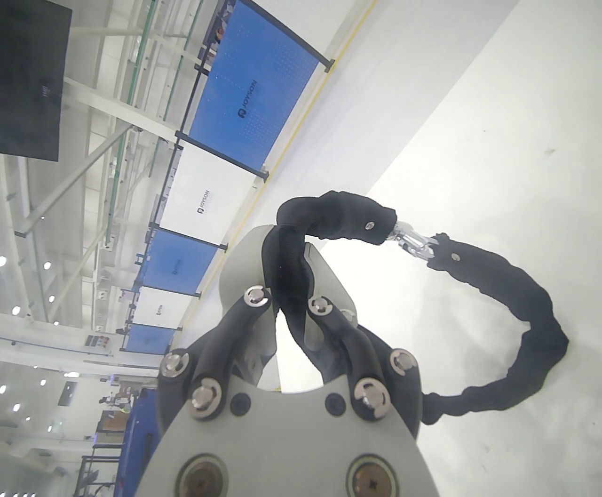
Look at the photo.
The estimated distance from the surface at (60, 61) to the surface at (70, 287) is 14.3 feet.
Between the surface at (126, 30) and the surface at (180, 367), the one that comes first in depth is the surface at (180, 367).
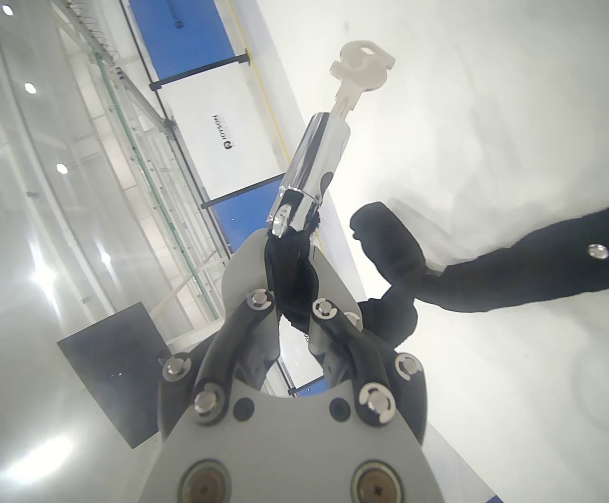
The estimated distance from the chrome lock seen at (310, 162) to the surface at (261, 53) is 9.5 feet.
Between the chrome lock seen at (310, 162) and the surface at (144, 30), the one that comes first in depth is the chrome lock seen at (310, 162).
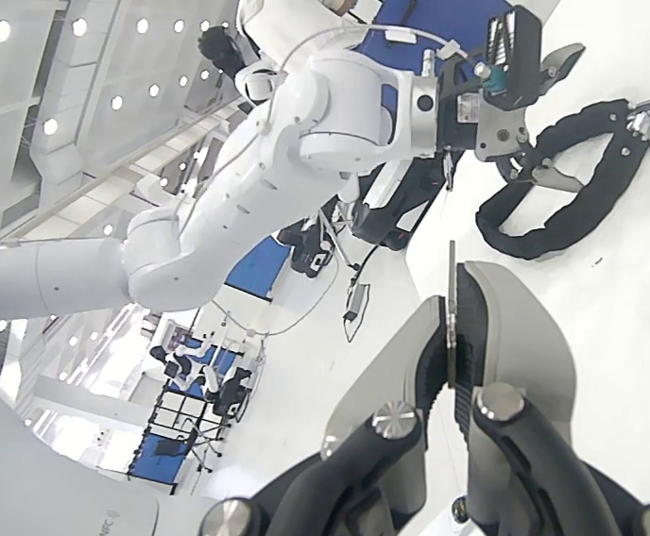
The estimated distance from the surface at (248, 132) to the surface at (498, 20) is 0.8 feet.
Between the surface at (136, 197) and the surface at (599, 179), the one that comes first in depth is the surface at (599, 179).
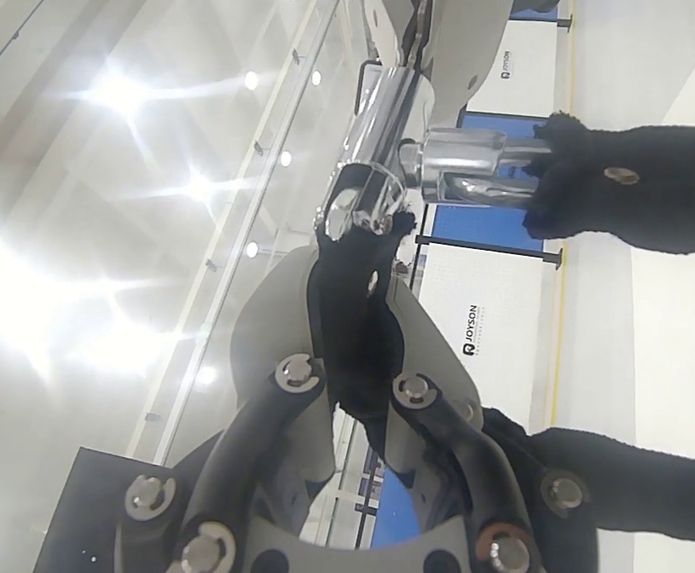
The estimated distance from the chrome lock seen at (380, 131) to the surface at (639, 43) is 10.1 feet.
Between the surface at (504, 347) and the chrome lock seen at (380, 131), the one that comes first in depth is the chrome lock seen at (380, 131).
